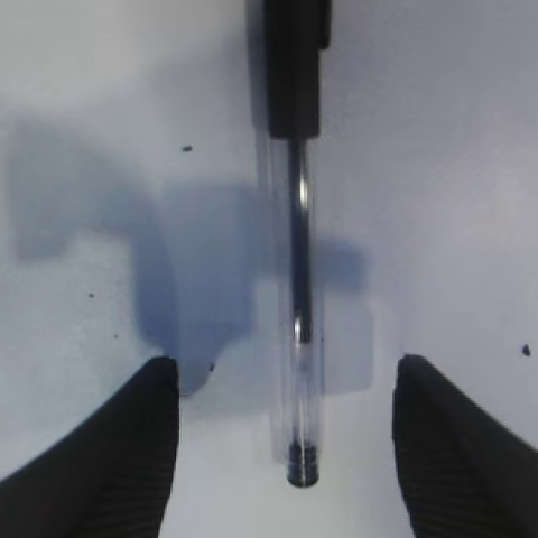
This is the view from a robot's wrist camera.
how far to the pen at pixel (297, 25) from gripper tips in each direction
Report lengths in millimetres. Return JSON. Positive means right and up and forward.
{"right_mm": 1, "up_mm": 75, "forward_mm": 7}
